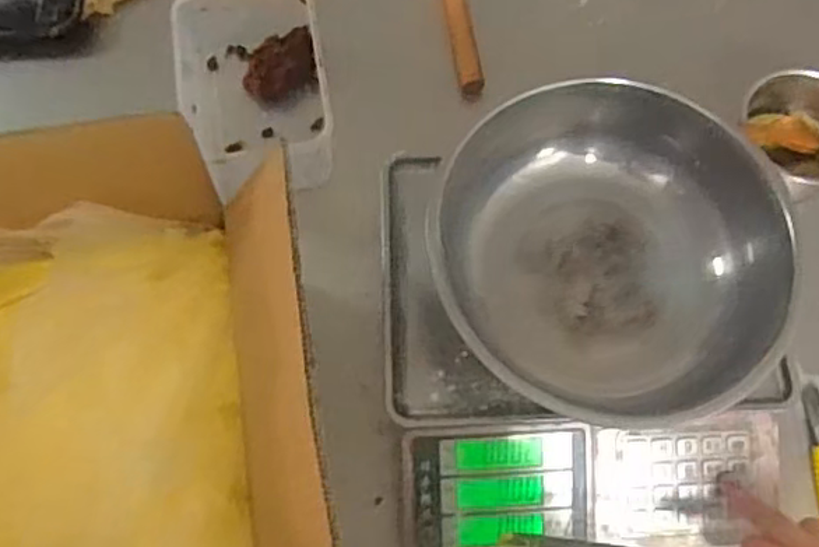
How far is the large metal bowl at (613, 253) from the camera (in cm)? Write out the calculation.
Edge pixels: (428, 250), (796, 250)
Physical span ≈ 29.6 cm
Span in pixels = 796 - 428 = 368 px
Focal length ≈ 800 px
Depth = focal length · physical span / span in pixels = 800 · 29.6 / 368 = 64.3 cm
